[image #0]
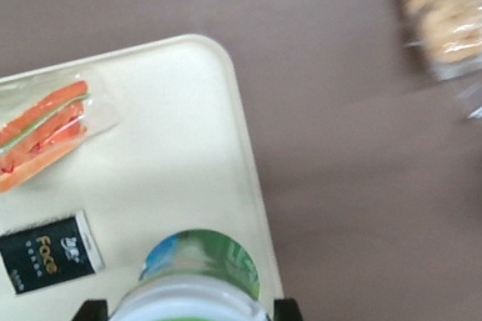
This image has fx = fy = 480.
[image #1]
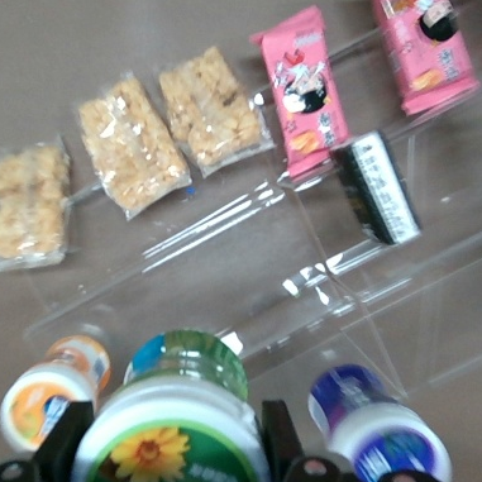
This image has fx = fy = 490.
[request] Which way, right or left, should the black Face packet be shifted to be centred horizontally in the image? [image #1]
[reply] left
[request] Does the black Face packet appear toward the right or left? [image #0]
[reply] left
